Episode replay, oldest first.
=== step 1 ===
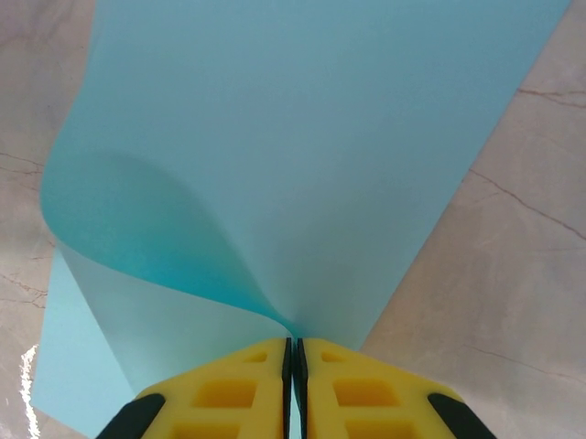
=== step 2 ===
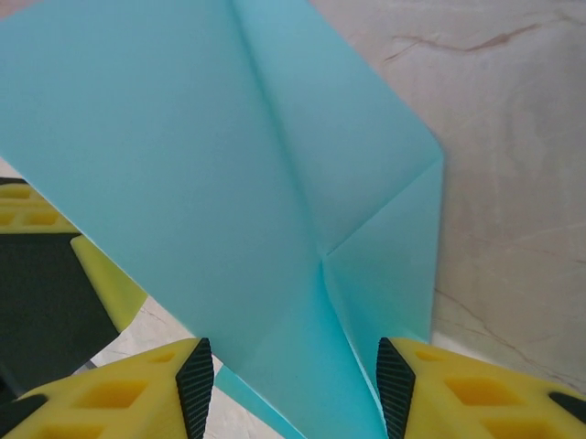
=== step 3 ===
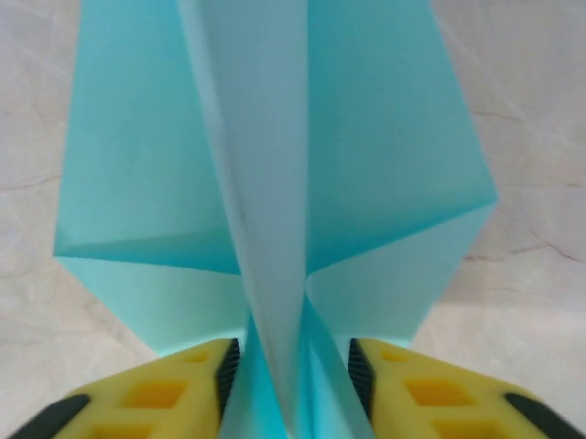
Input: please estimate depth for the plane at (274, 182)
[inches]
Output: 3.7 in
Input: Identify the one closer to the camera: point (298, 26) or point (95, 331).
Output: Point (298, 26)
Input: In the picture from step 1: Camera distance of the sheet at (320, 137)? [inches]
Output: 3.3 in
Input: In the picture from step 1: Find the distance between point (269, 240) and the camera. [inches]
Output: 3.7 in
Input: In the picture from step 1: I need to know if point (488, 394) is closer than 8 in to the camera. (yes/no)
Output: Yes
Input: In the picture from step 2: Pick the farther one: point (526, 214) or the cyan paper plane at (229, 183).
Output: The cyan paper plane at (229, 183)
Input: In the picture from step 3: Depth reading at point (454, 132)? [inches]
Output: 3.6 in
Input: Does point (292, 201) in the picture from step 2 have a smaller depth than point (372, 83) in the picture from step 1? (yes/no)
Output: No
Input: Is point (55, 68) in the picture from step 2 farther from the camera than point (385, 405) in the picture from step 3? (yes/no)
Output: Yes
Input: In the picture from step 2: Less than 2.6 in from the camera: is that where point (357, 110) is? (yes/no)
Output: No
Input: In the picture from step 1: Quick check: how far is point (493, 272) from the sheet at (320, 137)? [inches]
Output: 2.0 in
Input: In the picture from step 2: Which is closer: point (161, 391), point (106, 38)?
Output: Point (161, 391)
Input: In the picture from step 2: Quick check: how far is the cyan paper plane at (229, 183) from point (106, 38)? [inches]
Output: 1.9 in
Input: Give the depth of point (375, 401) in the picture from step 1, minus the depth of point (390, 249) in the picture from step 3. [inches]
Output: -1.2 in
